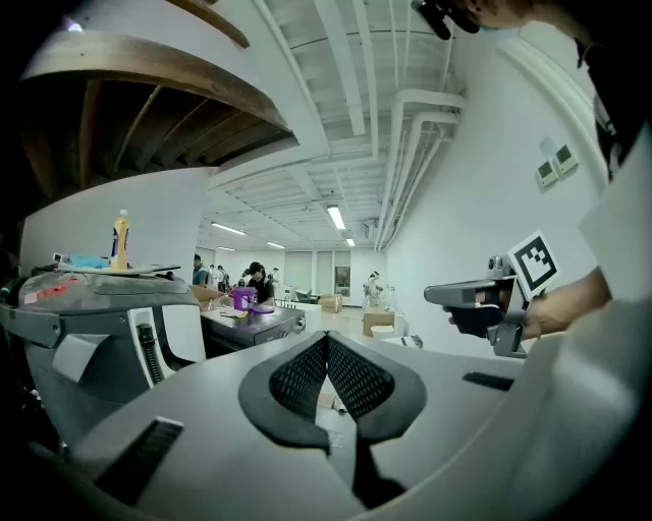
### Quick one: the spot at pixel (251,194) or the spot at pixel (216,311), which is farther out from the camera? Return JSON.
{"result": "spot at pixel (251,194)"}

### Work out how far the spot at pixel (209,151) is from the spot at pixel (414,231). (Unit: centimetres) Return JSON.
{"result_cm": 302}

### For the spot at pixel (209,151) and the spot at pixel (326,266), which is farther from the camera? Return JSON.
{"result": "spot at pixel (326,266)"}

